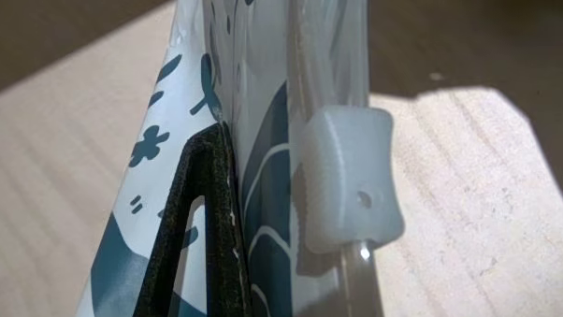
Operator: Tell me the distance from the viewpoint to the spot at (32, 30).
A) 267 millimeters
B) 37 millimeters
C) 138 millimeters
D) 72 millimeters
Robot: A)
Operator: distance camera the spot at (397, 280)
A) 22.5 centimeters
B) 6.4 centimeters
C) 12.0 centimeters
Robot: A)
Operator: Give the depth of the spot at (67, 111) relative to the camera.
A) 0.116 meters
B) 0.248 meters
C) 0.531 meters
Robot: B)
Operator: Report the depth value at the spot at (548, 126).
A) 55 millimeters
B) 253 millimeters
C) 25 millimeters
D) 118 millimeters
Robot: B)
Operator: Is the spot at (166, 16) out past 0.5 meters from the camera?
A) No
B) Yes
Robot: A)
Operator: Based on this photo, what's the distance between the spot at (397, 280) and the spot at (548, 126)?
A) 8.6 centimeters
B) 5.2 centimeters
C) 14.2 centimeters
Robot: A)
